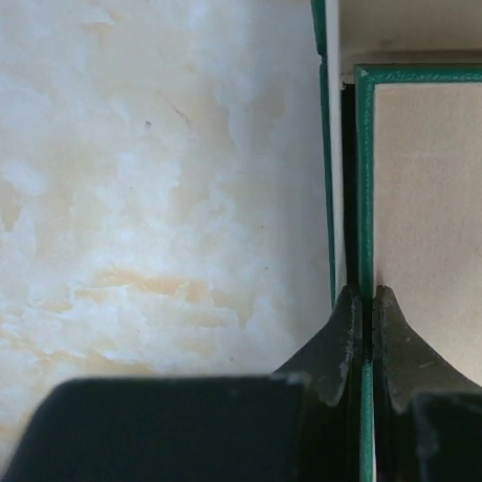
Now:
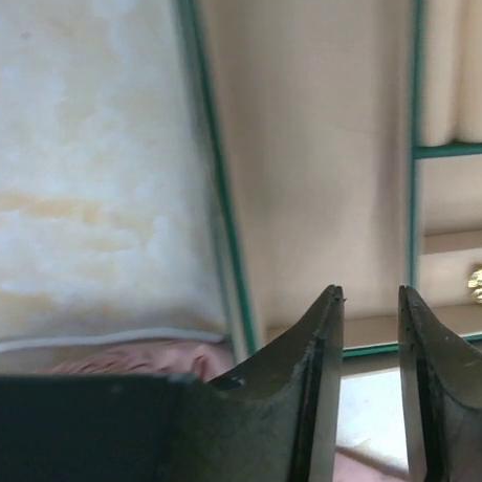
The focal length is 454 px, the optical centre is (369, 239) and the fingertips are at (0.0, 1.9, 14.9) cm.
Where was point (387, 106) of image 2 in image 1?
out of view
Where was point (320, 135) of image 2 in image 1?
[464, 265]
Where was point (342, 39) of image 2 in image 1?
out of view
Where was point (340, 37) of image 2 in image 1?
out of view
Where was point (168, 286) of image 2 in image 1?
[263, 362]
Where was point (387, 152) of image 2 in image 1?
out of view
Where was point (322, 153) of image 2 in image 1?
[464, 282]
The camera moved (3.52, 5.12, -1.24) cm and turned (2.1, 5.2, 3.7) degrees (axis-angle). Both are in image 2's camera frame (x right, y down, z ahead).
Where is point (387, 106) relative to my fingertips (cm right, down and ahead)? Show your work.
Same point in image 1: out of view, so can't triangulate
Estimated depth ~ 16.9 cm
Right of the camera = (x - centre x) * depth / focal length = (387 - 369) * 16.9 / 454 = 0.7 cm
Down from the camera = (y - centre y) * depth / focal length = (106 - 239) * 16.9 / 454 = -5.0 cm
Offset = (right, down, depth) - fingertips = (0.7, -5.0, 16.9) - (0.0, 1.9, 14.9) = (0.7, -6.9, 2.0) cm
Between the fingers? no
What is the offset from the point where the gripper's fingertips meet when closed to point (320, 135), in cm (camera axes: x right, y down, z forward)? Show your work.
Same point in image 1: (464, 265)
Lens distortion: small
With the camera's turn undone = (464, 265) rotated by (-2.1, -5.2, -3.7) degrees = (424, 276)
Parallax in y = 276 - 135 = 141 px
Pixels from centre = 276 - 239 = 37 px
Depth = (focal length * move down - pixels from centre * move ahead) / parallax = (454 * 5.12 - 37 * (-1.24)) / 141 = (2324.48 - (-45.88)) / 141 = 2370.36 / 141 = 16.8 cm
Right of the camera = (x - centre x) * depth / focal length = (320 - 369) * 16.8 / 454 = -1.8 cm
Down from the camera = (y - centre y) * depth / focal length = (135 - 239) * 16.8 / 454 = -3.8 cm
Offset = (right, down, depth) - fingertips = (-1.8, -3.8, 16.8) - (0.0, 1.9, 14.9) = (-1.8, -5.7, 1.9) cm
Between the fingers? no
